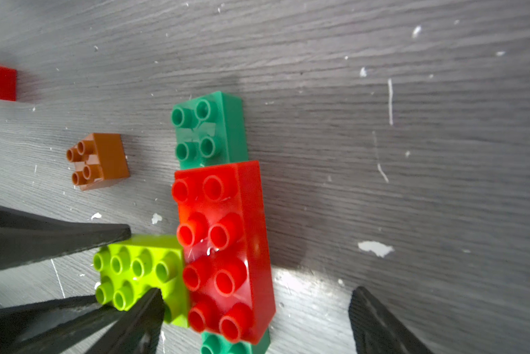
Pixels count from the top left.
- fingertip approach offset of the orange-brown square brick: 8 cm
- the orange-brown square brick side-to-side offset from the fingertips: left 11 cm
